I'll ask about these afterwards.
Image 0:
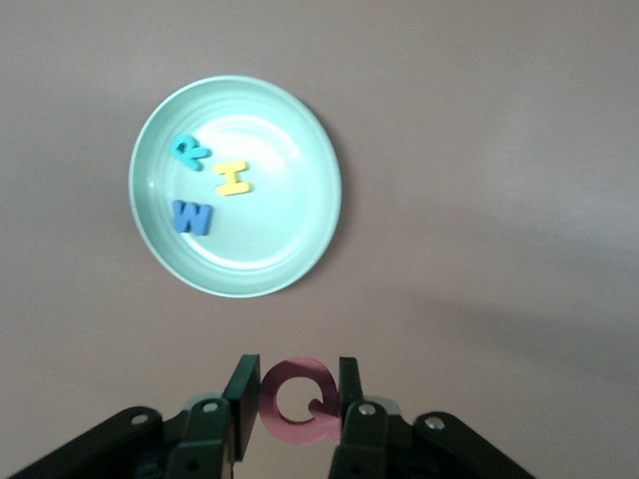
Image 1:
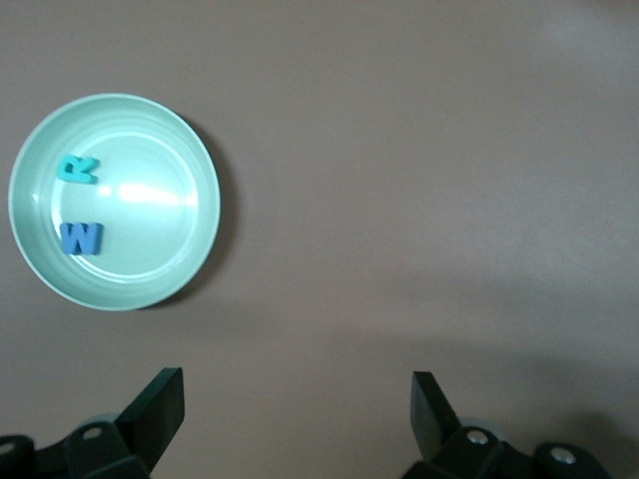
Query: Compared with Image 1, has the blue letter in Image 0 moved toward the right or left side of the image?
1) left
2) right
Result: 2
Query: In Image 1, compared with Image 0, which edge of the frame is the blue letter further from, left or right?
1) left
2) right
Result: 2
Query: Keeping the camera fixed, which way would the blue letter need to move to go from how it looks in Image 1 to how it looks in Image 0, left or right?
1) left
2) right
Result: 2
